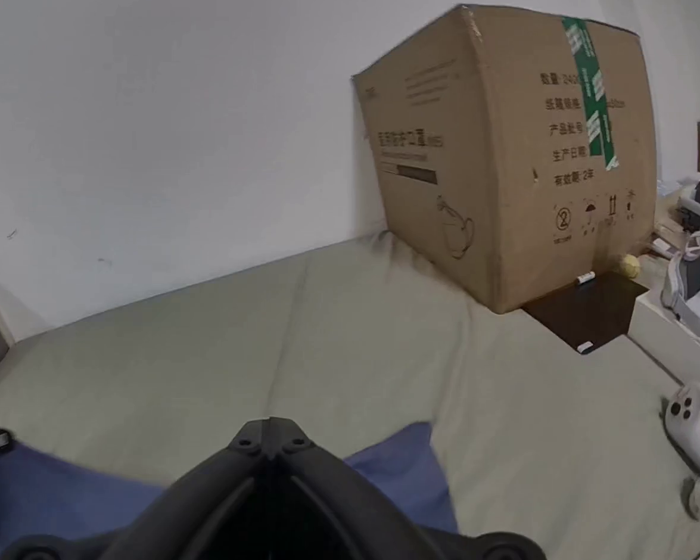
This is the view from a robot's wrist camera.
Question: Which one's nearer, point column 320, row 114 or point column 335, row 487?
Answer: point column 335, row 487

Question: How do point column 246, row 280 and point column 290, row 345 compare, which is closer to the camera?
Answer: point column 290, row 345

Question: How far from the camera would you say point column 8, row 348 is? (in mm)
Answer: 813

